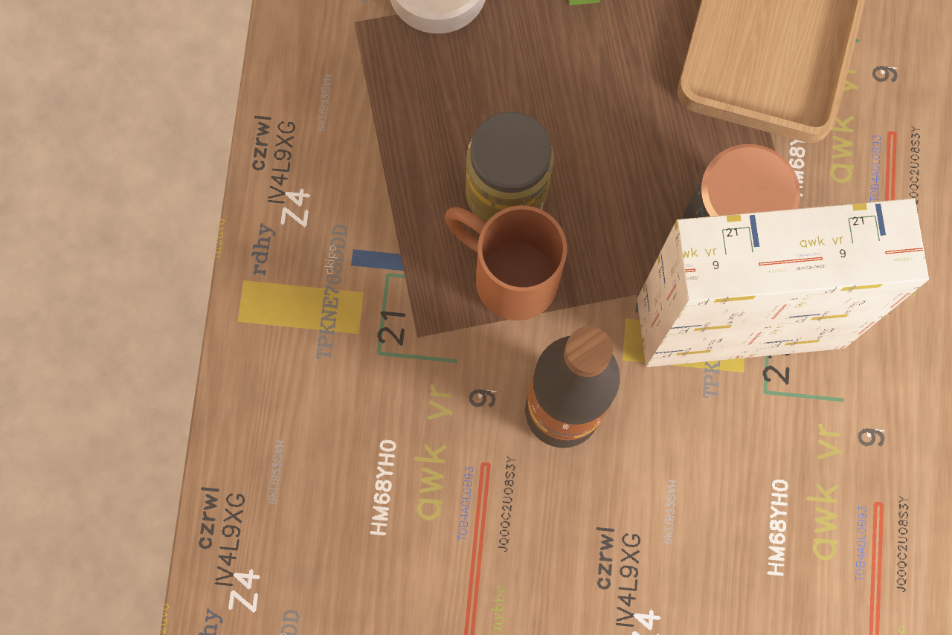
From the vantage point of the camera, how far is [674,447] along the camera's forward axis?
3.832 feet

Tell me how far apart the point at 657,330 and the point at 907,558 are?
0.887ft

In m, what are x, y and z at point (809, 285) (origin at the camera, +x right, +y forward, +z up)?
(0.219, 0.975, 0.021)

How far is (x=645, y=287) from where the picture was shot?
1143mm

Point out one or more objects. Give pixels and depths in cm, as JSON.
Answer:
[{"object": "mug", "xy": [514, 258], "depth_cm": 119.7}, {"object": "box", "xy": [779, 281], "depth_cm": 97.5}]

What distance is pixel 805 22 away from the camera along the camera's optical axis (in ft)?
4.101

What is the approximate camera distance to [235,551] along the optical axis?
45.03 inches

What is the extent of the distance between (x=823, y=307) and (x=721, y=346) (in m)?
0.119

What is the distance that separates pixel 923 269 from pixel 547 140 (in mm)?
294

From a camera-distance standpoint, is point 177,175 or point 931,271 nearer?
point 931,271

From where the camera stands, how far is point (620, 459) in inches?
45.88

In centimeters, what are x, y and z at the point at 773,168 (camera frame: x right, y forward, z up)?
(22.2, 110.6, 11.1)

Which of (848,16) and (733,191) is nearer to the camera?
(733,191)

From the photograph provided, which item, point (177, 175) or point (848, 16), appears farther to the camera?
point (177, 175)

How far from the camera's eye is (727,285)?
97.4cm

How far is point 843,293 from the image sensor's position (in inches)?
39.08

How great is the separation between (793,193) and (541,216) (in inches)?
7.40

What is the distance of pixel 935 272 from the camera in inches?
47.43
